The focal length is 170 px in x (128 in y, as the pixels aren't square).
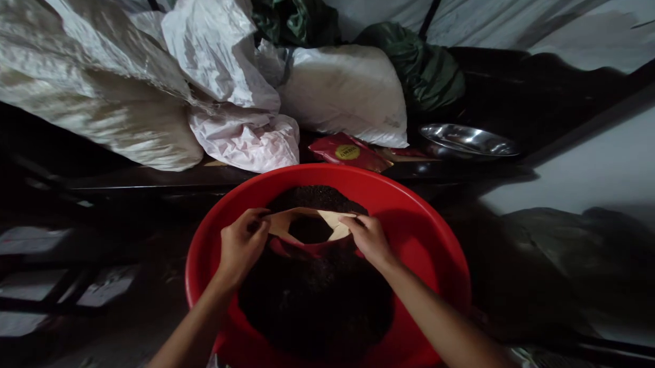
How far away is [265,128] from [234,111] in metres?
0.152

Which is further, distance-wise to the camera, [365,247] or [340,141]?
[340,141]

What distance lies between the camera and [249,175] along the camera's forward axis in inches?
27.26

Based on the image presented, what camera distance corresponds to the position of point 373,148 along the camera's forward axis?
897mm

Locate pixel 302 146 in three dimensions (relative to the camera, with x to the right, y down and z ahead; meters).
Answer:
(-0.152, -0.290, 0.969)

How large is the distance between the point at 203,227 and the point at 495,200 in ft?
5.354

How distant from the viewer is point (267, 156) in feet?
2.005

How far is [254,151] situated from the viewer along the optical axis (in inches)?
23.90

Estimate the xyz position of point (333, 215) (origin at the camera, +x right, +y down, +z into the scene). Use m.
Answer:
(0.011, 0.089, 0.360)

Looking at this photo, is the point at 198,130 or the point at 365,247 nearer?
the point at 365,247

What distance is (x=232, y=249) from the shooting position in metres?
0.249

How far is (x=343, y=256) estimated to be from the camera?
0.564m

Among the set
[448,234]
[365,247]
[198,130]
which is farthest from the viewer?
[198,130]

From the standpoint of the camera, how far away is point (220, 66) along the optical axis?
0.360m

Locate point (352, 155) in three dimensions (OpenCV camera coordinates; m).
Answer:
(0.101, -0.158, 0.710)

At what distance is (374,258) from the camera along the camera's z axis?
0.967ft

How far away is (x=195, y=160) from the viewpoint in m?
0.658

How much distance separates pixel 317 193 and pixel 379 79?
0.723 m

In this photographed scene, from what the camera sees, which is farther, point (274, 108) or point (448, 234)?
point (274, 108)

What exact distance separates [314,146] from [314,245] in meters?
0.569

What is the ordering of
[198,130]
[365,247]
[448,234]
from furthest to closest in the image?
[198,130]
[448,234]
[365,247]

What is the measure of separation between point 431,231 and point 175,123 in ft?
3.188

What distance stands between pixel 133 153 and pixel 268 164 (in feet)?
1.608
